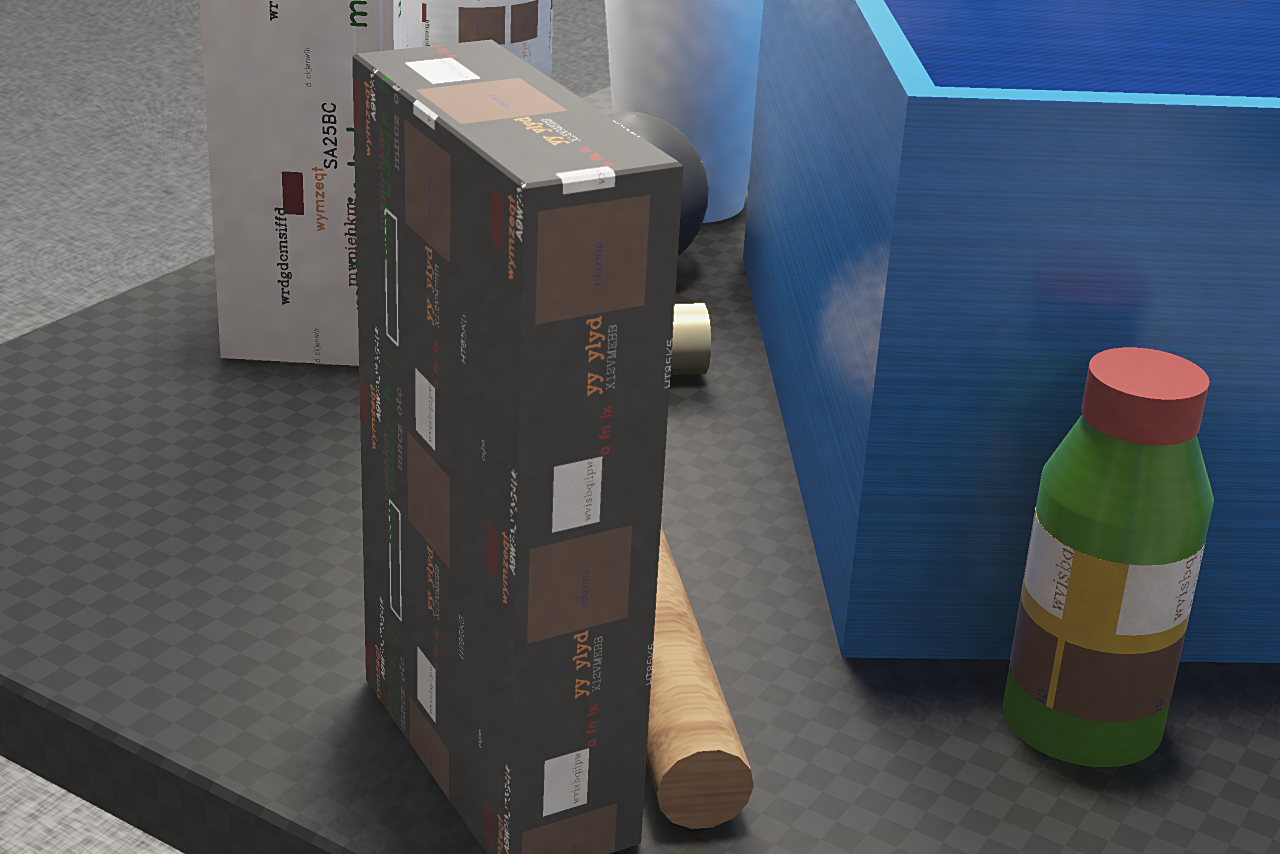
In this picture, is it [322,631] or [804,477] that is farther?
[804,477]

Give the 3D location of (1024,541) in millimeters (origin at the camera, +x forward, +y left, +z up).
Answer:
(541, -109, -33)

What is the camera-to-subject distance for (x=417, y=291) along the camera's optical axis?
0.441 m

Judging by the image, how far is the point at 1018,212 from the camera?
19.44 inches

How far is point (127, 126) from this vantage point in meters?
3.451

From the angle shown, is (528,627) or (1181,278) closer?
(528,627)

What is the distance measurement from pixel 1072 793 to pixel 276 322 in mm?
345

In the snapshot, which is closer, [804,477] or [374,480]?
[374,480]

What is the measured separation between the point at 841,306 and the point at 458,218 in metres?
0.187

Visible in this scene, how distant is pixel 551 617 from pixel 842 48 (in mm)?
230

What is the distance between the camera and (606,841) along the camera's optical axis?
47.1 cm

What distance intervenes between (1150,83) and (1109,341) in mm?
308

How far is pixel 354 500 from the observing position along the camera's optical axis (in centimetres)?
62.3

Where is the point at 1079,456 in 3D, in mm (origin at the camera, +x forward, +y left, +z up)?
(489, -113, -8)

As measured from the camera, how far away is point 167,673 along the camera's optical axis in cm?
53.3

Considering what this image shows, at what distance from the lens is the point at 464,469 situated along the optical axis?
436mm

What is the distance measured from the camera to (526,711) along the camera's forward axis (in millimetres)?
440
